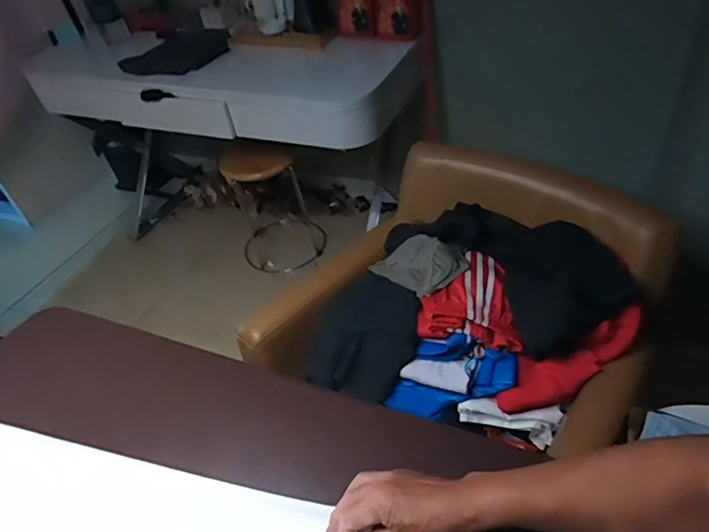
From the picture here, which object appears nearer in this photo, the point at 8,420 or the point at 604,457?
the point at 604,457

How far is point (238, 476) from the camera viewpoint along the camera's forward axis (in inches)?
24.71

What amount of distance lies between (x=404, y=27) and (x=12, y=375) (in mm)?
1459

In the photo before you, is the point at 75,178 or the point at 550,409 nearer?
the point at 550,409

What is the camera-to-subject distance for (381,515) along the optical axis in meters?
0.48

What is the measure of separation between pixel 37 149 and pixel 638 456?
2.65 meters

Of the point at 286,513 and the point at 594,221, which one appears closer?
the point at 286,513

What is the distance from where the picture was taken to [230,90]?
167.0cm

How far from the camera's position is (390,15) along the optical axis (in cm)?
170.6

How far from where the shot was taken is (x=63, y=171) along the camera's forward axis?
248.9cm

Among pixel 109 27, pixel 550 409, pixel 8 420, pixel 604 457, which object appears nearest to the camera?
pixel 604 457

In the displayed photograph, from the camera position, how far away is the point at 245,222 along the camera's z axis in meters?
2.43

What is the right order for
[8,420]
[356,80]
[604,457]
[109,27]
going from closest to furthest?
[604,457] < [8,420] < [356,80] < [109,27]

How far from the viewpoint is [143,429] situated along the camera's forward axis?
0.70m

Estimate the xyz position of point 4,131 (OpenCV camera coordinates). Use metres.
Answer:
(-1.443, -0.550, 2.314)

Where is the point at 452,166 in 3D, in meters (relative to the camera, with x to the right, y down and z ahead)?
(0.203, -0.201, 1.070)

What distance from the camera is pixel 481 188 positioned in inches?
41.12

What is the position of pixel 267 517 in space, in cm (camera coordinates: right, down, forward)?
(-9.9, 28.8, 58.3)

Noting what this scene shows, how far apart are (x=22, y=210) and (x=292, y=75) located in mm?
1586

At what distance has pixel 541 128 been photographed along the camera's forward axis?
1.54 metres

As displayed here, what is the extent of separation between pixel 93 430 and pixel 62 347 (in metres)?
0.18

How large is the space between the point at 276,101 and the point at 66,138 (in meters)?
1.30

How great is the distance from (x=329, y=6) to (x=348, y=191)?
0.70 meters
